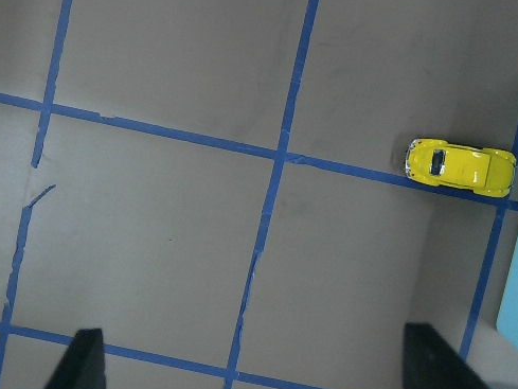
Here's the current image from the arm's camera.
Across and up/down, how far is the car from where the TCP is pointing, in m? 0.205 to the right / 0.023 up
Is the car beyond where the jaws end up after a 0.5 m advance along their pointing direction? No
